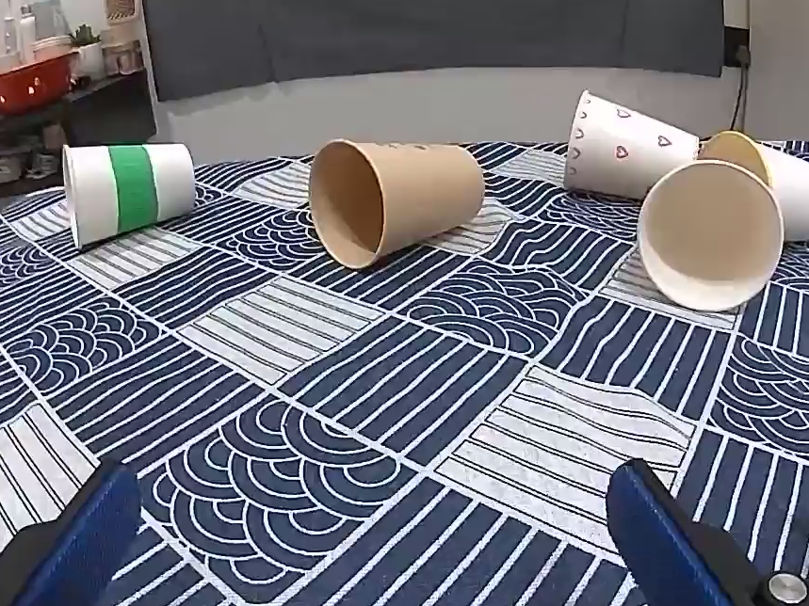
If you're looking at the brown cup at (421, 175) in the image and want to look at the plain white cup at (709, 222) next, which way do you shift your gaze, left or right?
right
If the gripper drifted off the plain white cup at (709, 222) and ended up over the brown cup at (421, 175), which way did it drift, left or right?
left
